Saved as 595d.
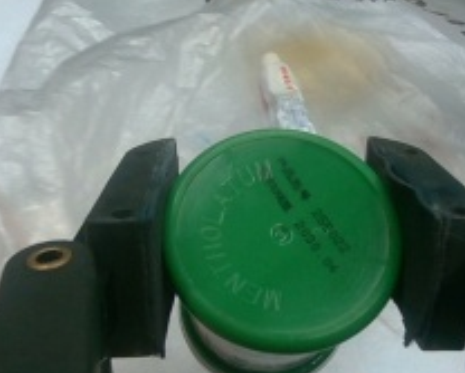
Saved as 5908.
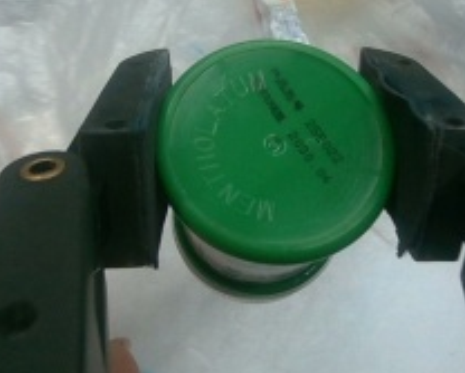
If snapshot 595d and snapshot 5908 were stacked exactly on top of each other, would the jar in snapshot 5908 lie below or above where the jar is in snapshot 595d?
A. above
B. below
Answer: A
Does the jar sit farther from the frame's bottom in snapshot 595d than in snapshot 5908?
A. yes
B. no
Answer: B
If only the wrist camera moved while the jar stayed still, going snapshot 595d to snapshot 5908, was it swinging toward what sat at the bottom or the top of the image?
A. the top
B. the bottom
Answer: B
